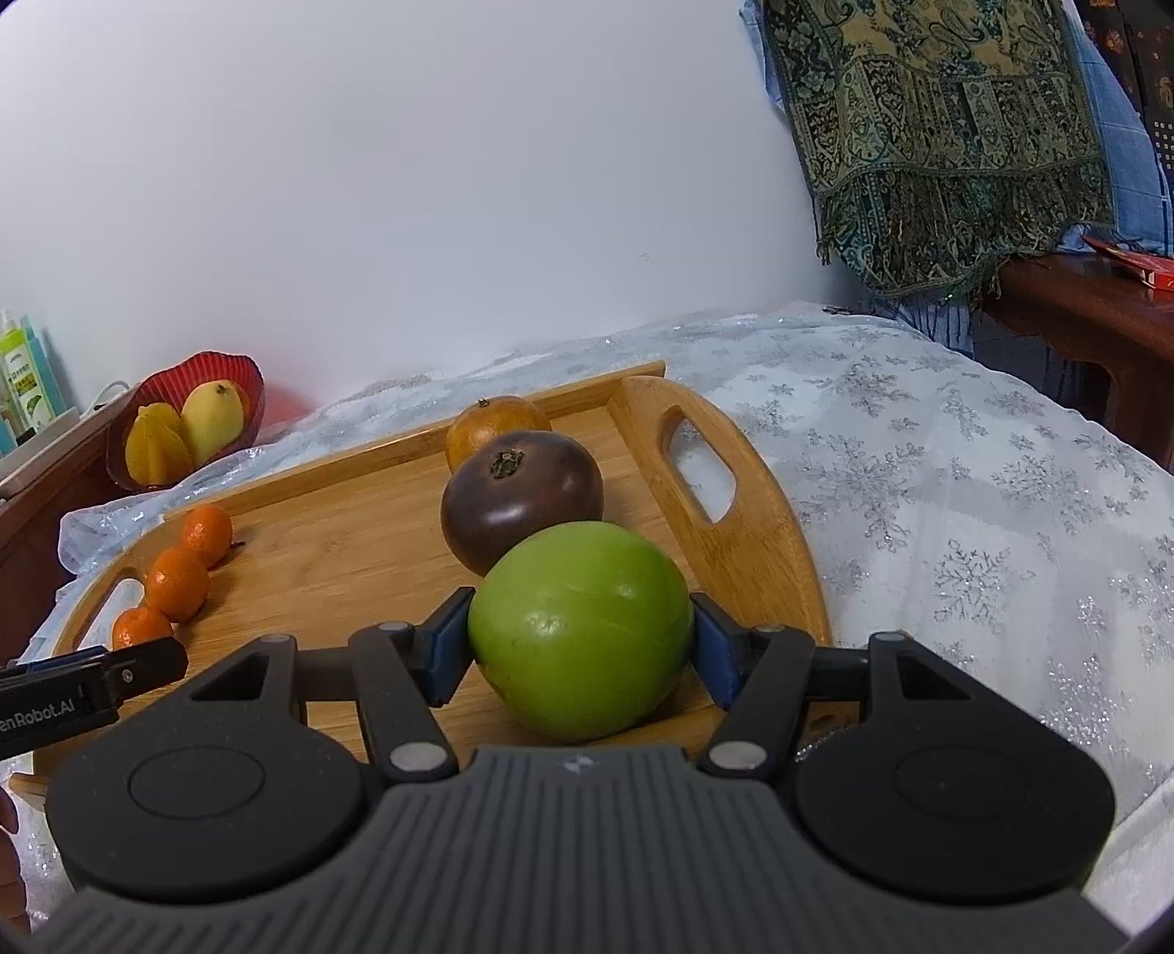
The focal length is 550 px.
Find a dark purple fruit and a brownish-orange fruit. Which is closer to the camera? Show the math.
Dark purple fruit: at (527, 481), depth ≈ 19.6 cm
Brownish-orange fruit: at (491, 419), depth ≈ 25.3 cm
Compare the depths: 19.6 < 25.3
Closer: dark purple fruit
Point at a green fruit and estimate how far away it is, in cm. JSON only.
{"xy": [580, 621], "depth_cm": 10.8}
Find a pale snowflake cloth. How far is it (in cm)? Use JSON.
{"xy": [968, 514], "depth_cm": 19.4}
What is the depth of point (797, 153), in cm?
55.9
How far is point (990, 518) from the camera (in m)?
0.19
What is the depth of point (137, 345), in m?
0.58
